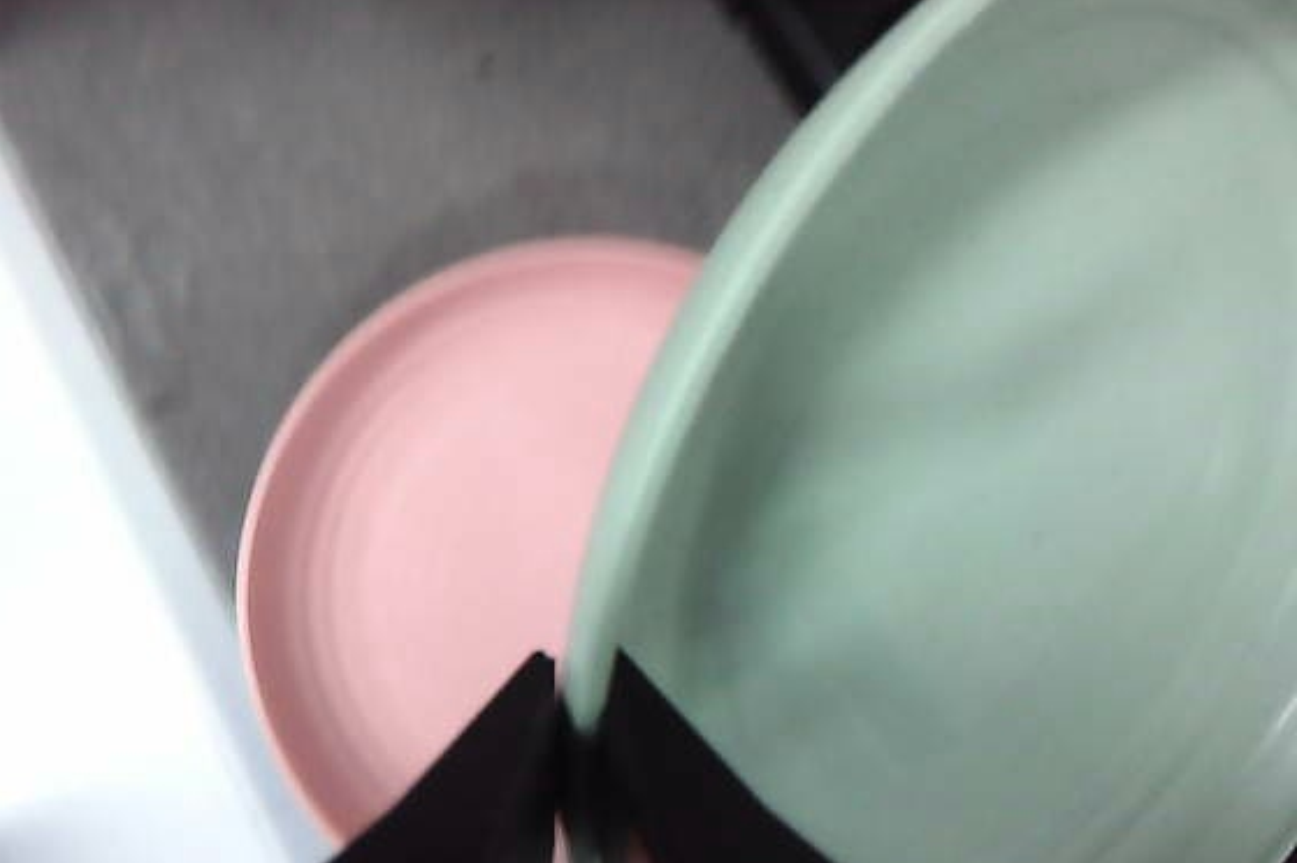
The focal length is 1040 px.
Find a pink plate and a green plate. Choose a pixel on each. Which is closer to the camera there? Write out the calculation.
Pink plate: at (428, 486), depth ≈ 31.9 cm
Green plate: at (943, 541), depth ≈ 14.6 cm
Comparison: 14.6 < 31.9
Answer: green plate
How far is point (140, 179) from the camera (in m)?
0.343
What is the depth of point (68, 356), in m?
0.327
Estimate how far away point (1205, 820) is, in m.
0.175
